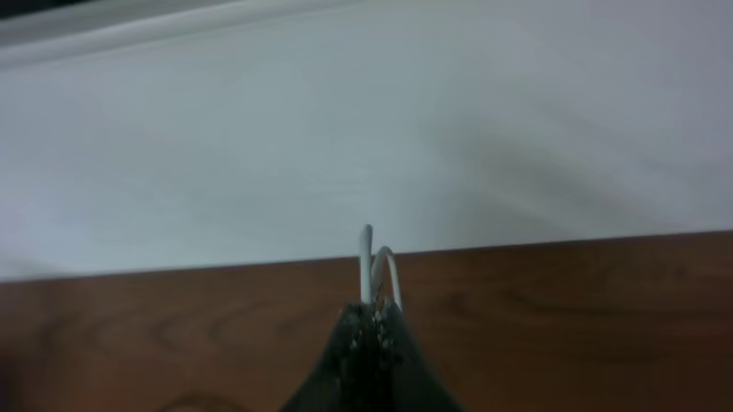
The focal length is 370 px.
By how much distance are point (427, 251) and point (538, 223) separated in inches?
6.03

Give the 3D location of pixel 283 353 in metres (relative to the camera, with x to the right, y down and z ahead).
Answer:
(-0.103, 0.194, 0.482)

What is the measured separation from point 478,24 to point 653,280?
391 mm

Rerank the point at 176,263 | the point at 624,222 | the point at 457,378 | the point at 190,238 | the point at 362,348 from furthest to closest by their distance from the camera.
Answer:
the point at 176,263 > the point at 190,238 > the point at 624,222 > the point at 457,378 > the point at 362,348

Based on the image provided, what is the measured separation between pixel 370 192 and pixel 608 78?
26.3 centimetres

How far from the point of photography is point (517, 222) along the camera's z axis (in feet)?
1.589

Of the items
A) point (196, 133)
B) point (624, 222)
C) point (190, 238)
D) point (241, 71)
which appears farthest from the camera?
point (190, 238)

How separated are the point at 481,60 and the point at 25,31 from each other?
40.7cm

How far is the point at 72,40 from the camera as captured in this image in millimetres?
324

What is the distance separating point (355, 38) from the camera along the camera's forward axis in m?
0.311

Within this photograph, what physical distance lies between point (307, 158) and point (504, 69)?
0.216 m

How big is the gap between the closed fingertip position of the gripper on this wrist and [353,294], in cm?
43.4

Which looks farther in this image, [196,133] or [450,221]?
[450,221]

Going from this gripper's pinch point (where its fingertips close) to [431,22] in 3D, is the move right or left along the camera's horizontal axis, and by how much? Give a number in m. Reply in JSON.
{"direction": "right", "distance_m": 0.055}

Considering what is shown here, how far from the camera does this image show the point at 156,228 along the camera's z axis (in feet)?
1.714

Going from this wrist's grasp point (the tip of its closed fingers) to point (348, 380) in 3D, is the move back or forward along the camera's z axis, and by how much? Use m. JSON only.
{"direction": "back", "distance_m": 0.030}

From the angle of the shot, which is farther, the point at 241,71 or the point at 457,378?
the point at 457,378

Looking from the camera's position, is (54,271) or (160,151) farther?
(54,271)

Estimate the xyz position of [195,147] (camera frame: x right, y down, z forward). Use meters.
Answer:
(-0.183, -0.063, 0.405)

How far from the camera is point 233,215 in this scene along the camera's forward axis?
1.618ft

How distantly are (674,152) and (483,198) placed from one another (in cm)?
19.9

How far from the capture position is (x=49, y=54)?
334 mm

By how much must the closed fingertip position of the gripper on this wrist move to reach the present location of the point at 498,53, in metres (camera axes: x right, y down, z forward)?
(0.117, -0.164, 0.222)

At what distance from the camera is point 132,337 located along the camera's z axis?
540mm

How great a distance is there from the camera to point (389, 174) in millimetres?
427

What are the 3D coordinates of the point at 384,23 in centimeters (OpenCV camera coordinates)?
(1.7, -14.7, 30.1)

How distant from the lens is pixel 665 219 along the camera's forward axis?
0.471 meters
